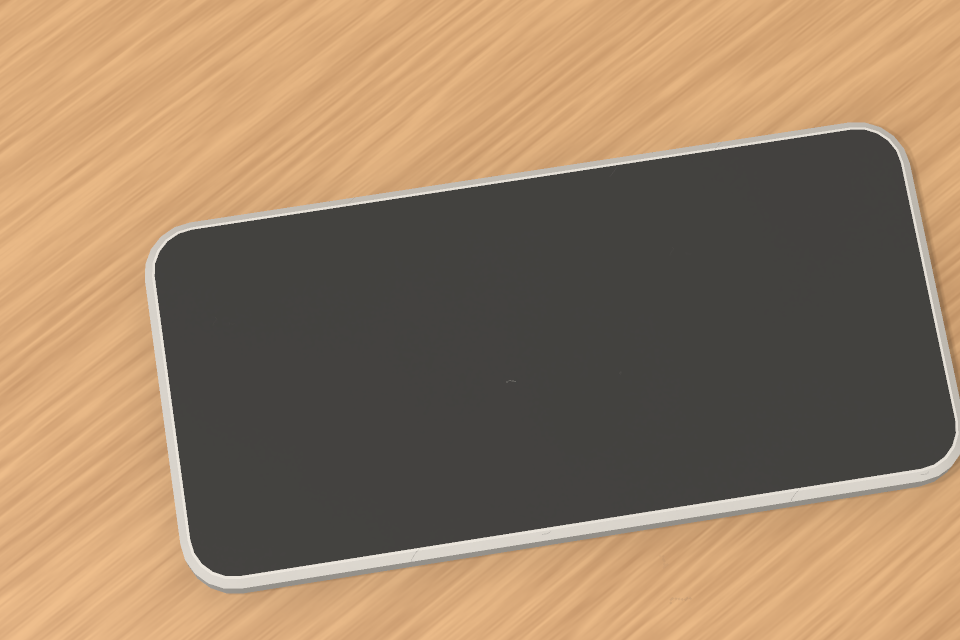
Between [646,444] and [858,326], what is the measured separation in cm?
4.5

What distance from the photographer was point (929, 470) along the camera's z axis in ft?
1.668

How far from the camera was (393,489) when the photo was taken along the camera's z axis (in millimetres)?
507

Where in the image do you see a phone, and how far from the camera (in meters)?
(549, 357), 0.513 meters

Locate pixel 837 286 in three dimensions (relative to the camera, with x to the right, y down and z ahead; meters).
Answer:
(0.066, -0.006, 0.517)

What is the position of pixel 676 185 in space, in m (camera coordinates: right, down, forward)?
(0.037, -0.025, 0.522)

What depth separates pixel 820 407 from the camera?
511mm

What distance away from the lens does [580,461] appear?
50.8 centimetres

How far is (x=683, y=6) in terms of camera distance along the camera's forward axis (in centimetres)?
54.0

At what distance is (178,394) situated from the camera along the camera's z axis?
0.511 meters

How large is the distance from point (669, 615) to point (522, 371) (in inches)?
2.04

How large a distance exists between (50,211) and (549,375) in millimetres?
100

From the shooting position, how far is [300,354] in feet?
1.684

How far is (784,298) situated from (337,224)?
0.084 meters

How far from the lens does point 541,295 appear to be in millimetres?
516
